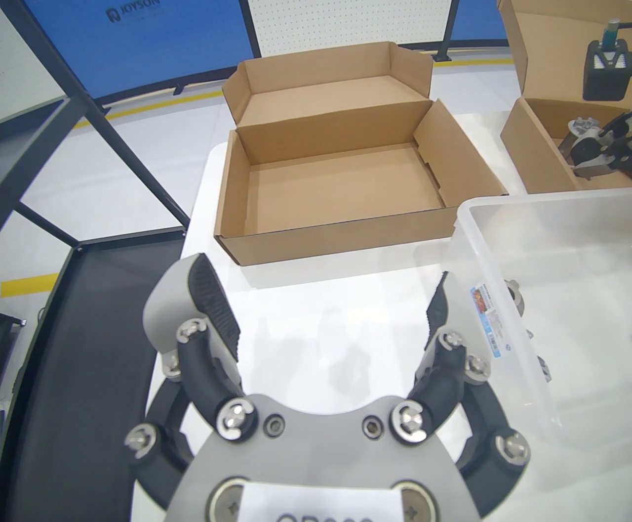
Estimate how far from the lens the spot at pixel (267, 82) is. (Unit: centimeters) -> 47.8 cm
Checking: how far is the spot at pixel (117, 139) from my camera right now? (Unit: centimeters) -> 38.5 cm
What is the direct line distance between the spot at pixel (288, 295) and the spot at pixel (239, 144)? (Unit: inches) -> 9.6 in
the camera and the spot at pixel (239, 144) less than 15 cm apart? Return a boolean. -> False
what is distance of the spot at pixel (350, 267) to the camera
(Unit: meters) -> 0.298 m
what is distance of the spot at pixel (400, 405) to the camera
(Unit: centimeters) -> 6.1 cm
